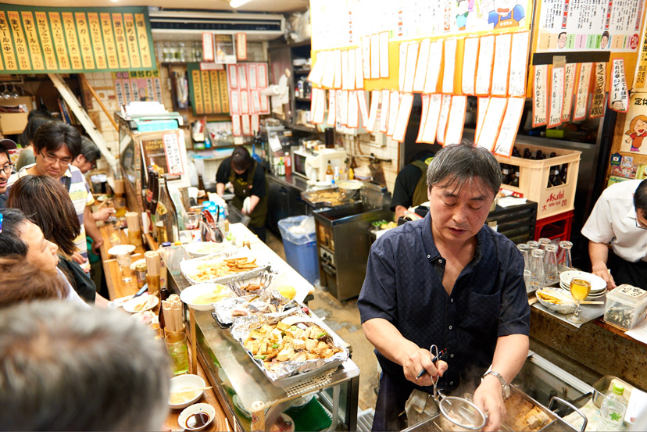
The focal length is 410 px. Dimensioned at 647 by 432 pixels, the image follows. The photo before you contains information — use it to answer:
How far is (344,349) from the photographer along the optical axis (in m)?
1.61

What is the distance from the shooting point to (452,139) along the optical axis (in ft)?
10.4

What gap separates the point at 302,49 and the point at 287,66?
0.37 metres

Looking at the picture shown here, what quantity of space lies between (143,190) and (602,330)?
3724 mm

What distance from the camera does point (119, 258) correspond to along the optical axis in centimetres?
332

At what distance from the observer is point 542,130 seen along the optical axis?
4.38 m

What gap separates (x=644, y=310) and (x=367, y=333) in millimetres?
1627

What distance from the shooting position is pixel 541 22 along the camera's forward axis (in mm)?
2477

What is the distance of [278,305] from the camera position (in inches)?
77.2

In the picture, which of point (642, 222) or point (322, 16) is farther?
point (322, 16)

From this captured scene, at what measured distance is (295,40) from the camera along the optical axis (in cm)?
632

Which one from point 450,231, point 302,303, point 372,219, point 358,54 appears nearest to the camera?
point 450,231

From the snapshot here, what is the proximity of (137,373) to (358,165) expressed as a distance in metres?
5.51

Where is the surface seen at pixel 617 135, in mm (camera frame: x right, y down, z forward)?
(2351, -643, 3281)

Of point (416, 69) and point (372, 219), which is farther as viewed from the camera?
point (372, 219)

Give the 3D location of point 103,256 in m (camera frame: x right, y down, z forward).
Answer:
(-2.04, 0.38, 3.80)

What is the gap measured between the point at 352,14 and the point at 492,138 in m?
2.17

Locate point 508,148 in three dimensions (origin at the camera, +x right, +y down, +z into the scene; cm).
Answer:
(123, -45, 273)

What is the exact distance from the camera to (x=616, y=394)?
175cm

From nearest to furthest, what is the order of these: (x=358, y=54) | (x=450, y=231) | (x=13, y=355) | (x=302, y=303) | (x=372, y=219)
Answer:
(x=13, y=355) < (x=450, y=231) < (x=302, y=303) < (x=358, y=54) < (x=372, y=219)

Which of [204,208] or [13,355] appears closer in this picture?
[13,355]

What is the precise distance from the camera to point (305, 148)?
6.20 m

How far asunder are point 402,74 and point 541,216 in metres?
1.67
